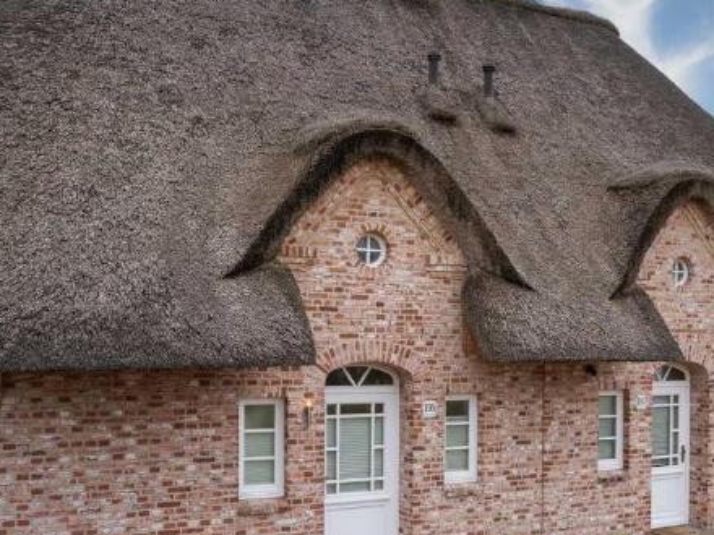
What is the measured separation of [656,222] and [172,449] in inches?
264

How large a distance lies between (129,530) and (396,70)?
7.15 m

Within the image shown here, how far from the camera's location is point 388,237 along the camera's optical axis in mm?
9693

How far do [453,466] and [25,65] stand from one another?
6.60 metres

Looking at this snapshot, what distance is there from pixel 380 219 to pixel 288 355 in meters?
2.30

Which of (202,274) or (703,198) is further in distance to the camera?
(703,198)

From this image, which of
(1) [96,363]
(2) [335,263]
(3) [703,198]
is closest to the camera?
(1) [96,363]

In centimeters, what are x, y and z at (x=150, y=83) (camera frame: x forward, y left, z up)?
(1017, 231, 207)

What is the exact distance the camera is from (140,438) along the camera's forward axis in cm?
843

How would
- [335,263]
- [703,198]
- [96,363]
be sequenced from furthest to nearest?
[703,198] → [335,263] → [96,363]

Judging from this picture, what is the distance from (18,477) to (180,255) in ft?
8.45

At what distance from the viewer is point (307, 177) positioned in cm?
885

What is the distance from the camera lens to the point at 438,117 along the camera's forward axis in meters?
11.5

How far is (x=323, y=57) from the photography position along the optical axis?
11.6 meters

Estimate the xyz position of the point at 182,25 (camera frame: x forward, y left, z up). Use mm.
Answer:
(11133, 2112, 2999)

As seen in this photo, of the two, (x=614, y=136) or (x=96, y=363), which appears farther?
(x=614, y=136)

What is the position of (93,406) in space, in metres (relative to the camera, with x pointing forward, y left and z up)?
(8.31, 2.52, -1.38)

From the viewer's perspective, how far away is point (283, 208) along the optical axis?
8.76 meters

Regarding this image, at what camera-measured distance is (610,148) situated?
12538 millimetres

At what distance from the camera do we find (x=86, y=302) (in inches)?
309

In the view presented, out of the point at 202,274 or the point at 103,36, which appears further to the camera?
the point at 103,36

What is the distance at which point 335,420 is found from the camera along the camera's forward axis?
9.60 meters

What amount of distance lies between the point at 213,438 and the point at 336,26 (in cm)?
649
